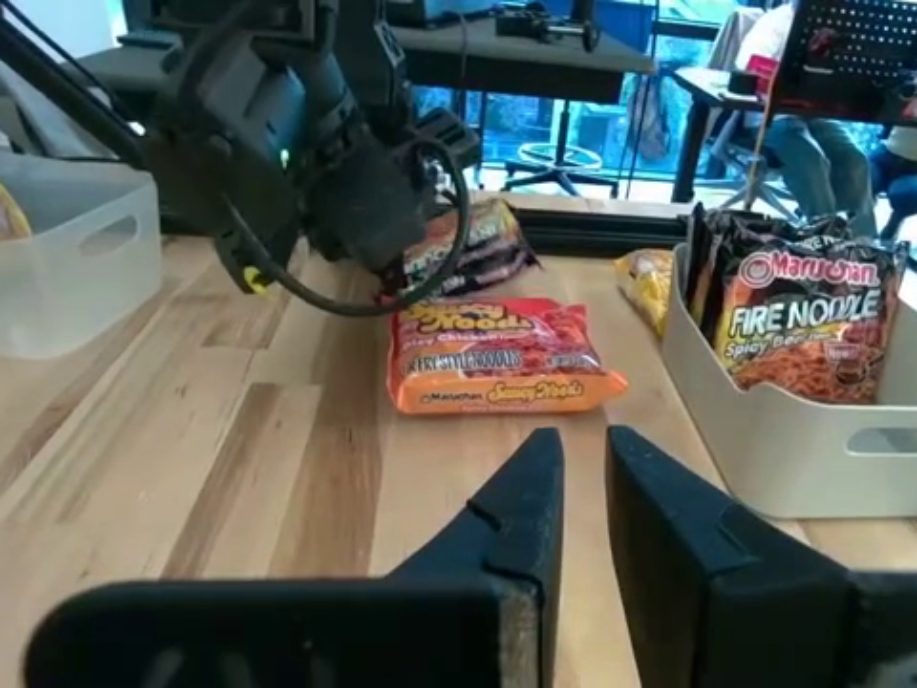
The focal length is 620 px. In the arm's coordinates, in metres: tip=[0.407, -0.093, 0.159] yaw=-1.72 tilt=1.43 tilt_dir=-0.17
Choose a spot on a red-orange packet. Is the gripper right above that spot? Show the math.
Red-orange packet: pixel (491, 354)
Going straight down, the gripper lands: below the picture
Offset right in the picture ≈ -0.019 m
Offset up in the picture ≈ 0.236 m
Picture right, in the arm's axes = (cos(yaw), sin(yaw)) = (cos(-1.72), sin(-1.72)) = (-0.149, -0.989)
Picture up, in the arm's axes = (-sin(yaw), cos(yaw)) = (0.989, -0.149)
Move = offset right * picture right + offset up * picture up = -0.019 * (-0.149, -0.989) + 0.236 * (0.989, -0.149) = (0.236, -0.016) m
Goal = tip + move = (0.407, -0.093) + (0.236, -0.016) = (0.643, -0.109) m
Distance to move = sqrt(0.236^2 + (-0.016)^2) = 0.237 m
Lined up (within 0.02 m)? 0.237 >= 0.02, so no
